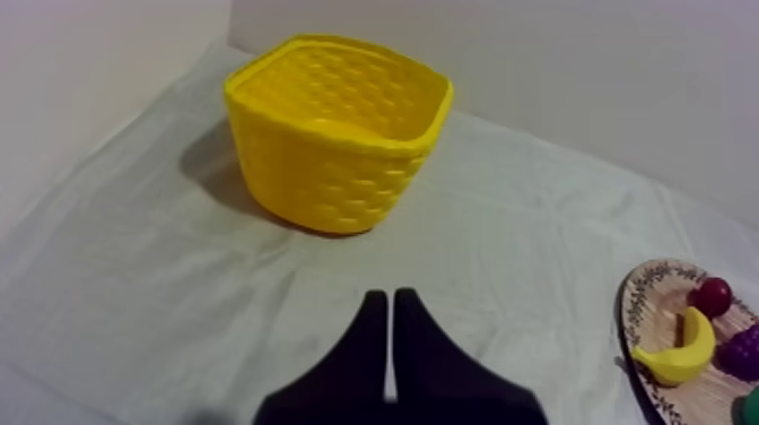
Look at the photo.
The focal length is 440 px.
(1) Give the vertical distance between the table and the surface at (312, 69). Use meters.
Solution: Roughly 0.073 meters.
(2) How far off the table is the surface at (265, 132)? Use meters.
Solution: Roughly 0.097 meters.
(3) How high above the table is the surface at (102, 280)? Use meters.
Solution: Roughly 0.000 meters.
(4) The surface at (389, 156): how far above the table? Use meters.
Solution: Roughly 0.103 meters.
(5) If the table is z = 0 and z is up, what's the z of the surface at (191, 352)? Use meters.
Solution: Roughly 0.000 meters.
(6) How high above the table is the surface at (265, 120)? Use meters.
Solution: Roughly 0.109 meters.
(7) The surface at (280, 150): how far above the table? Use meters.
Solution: Roughly 0.085 meters.
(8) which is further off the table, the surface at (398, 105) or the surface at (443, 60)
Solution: The surface at (443, 60).
